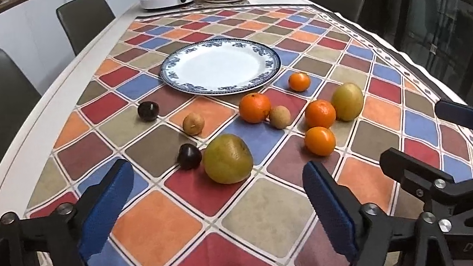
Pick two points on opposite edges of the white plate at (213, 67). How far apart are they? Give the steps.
Real size ≈ 21.6 cm
Edge pixels: (161, 68), (280, 65)
Size in the image = √((280 − 161)² + (68 − 65)²) = 119 px
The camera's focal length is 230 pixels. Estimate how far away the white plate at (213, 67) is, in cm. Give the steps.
Distance from the camera = focal length × real size ÷ size in the image = 230 × 21.6 ÷ 119 = 41.7 cm
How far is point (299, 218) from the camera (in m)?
0.18
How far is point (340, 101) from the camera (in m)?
0.27
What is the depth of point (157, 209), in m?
0.20
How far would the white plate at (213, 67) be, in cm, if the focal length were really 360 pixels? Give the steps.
Distance from the camera = focal length × real size ÷ size in the image = 360 × 21.6 ÷ 119 = 65.3 cm
